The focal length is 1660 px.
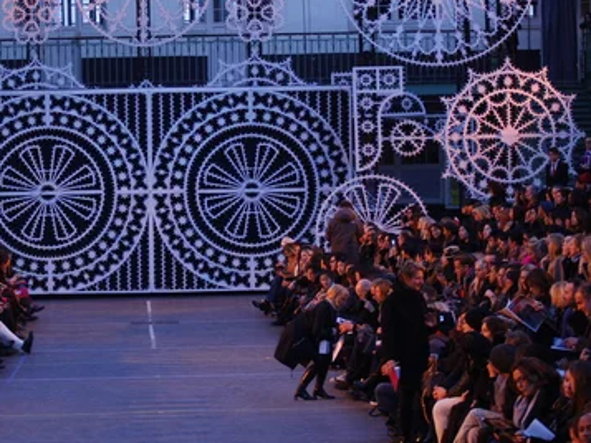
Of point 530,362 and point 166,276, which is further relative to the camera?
point 166,276

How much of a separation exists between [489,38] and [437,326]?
1054 cm

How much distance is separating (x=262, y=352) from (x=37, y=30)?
22.5 feet

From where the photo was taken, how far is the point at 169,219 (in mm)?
23725

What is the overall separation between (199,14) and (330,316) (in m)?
7.84

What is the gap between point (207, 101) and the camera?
77.5ft

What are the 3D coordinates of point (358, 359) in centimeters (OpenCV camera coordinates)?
(60, 133, 1601)

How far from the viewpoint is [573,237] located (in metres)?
16.7

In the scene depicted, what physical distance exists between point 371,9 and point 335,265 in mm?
10406

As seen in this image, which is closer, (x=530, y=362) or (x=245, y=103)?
(x=530, y=362)

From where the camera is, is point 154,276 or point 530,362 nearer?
point 530,362

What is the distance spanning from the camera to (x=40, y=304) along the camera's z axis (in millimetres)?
23860

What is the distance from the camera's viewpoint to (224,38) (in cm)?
3018

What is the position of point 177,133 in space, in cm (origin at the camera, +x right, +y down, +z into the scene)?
(-172, -130, 2422)

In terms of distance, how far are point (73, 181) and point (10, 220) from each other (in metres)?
1.06

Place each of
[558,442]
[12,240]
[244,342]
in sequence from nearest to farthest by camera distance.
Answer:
[558,442] < [244,342] < [12,240]

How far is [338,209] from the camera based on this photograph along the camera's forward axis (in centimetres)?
2230

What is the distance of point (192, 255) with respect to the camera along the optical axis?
80.5 ft

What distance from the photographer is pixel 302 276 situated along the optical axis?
20700 millimetres

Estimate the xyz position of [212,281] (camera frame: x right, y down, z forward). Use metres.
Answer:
(-1.20, 0.88, 24.08)

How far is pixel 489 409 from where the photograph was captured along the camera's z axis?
11.6 metres

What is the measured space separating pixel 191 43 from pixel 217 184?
6547mm

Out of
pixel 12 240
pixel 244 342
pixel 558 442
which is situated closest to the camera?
pixel 558 442
